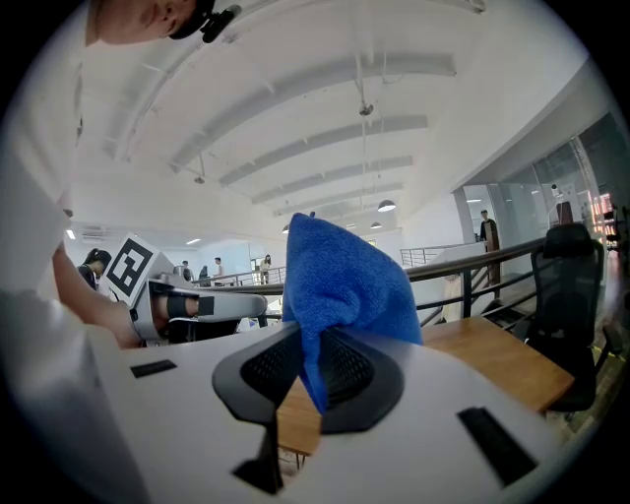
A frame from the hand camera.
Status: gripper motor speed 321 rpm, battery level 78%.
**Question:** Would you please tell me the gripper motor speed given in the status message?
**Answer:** The gripper motor speed is 321 rpm.

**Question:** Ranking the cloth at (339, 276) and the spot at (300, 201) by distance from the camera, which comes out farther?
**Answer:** The spot at (300, 201)

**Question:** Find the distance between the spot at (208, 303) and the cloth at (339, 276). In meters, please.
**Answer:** Around 0.13 metres

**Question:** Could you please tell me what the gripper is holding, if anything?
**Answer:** A blue cloth.

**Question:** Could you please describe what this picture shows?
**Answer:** A fisheye view from a gripper shows its black fingers pinching a blue cloth in a bright, white-walled room with a wooden table, a black office chair, railings and several people in the background.

